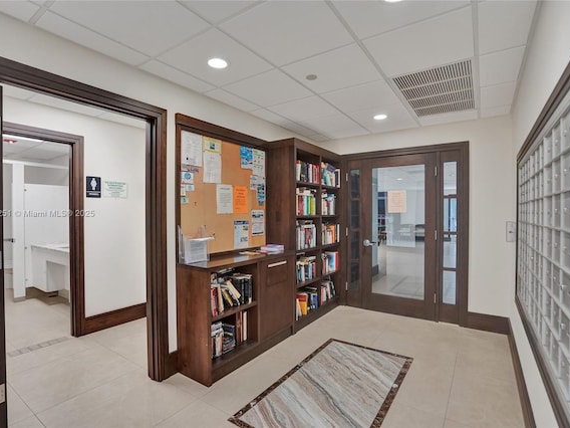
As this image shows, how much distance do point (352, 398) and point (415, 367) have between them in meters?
0.82

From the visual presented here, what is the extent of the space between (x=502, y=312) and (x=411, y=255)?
3.86ft

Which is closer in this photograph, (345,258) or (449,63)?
(449,63)

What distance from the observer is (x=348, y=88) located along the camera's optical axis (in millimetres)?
2906

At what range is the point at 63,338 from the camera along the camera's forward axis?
3.51 meters

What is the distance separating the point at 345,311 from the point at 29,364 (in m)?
3.59

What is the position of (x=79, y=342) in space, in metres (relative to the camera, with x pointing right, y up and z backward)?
(-2.24, -1.39, -3.41)

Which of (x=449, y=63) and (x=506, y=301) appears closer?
(x=449, y=63)

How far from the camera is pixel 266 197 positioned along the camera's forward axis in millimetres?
3857

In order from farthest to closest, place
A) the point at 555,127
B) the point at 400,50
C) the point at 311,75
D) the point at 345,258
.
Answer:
the point at 345,258
the point at 311,75
the point at 400,50
the point at 555,127

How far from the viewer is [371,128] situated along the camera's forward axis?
4.21 meters

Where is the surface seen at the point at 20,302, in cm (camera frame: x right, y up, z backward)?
(-419, -141, -496)

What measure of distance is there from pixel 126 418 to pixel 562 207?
9.11 feet

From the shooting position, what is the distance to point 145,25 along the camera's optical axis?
76.4 inches

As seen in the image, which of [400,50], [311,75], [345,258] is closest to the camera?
[400,50]

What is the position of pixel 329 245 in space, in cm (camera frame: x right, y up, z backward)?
(64, -45, -445)

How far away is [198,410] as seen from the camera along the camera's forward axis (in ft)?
7.34

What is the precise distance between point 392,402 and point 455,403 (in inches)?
17.9

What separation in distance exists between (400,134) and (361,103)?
1.28 meters

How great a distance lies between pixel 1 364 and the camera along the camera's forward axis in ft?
6.17

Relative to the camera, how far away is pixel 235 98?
3.19 metres

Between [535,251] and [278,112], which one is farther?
[278,112]

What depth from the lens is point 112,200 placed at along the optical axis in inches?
157
